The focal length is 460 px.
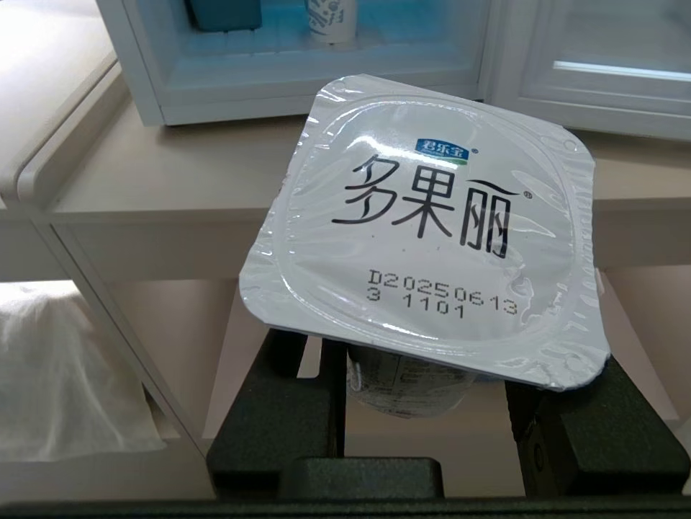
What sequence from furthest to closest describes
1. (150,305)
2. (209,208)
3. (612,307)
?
(612,307) > (150,305) > (209,208)

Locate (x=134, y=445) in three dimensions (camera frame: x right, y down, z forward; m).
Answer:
(-0.336, 0.298, 0.778)

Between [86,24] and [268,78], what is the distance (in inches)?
17.78

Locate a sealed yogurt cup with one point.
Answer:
(420, 231)

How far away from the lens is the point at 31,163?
42.8 cm

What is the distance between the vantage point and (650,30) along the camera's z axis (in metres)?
0.660

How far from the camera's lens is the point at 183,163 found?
46.8cm

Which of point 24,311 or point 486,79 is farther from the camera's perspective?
point 24,311

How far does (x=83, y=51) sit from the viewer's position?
673mm

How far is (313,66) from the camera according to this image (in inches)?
19.29

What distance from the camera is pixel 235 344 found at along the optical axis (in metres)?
0.888

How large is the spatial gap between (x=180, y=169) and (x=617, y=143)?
438 mm

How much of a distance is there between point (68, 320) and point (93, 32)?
426mm

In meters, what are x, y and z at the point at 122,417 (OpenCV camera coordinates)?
(-0.349, 0.249, 0.763)

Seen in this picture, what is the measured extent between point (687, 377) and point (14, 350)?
1054 mm

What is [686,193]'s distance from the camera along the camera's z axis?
0.407 meters

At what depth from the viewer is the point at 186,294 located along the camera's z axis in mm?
723

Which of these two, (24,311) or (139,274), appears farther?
(24,311)
